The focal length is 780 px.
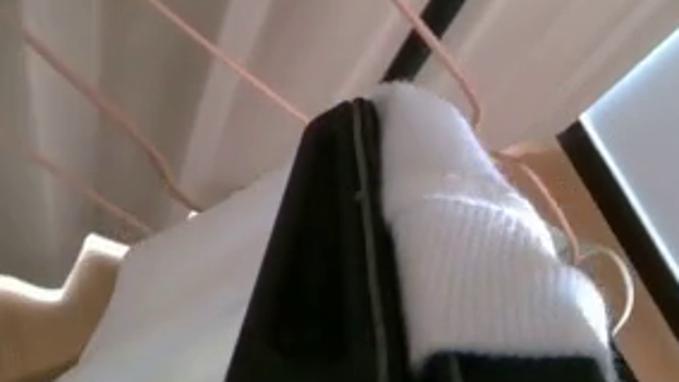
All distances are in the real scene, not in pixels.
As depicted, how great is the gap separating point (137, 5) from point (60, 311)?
28.78 inches

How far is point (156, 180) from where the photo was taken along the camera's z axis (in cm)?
111.7

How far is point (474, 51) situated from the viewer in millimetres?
1186

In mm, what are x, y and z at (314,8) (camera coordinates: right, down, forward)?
(-31, -218, 916)

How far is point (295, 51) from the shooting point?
0.98 m

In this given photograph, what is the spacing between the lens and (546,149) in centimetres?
185.9

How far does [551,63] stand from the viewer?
1.38m

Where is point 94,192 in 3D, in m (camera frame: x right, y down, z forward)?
(-0.361, 0.000, 1.134)

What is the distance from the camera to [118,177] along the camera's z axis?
1119mm

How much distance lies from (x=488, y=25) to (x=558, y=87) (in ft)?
1.55

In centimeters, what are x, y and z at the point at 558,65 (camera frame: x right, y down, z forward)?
(39.4, -22.9, 141.4)

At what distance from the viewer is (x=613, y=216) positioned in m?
1.80

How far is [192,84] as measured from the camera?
0.90 m

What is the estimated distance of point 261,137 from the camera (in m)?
1.18
